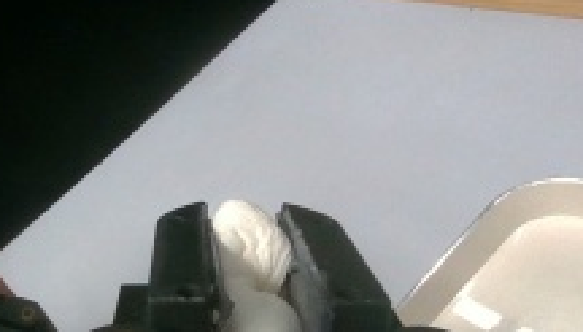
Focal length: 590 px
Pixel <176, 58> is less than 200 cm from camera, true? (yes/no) Yes.
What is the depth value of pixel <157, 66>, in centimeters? 101.7
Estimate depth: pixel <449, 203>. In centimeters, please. 32.8
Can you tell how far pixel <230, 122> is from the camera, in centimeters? 47.0
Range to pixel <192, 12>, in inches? 40.9
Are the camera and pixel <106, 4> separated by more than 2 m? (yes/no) No.
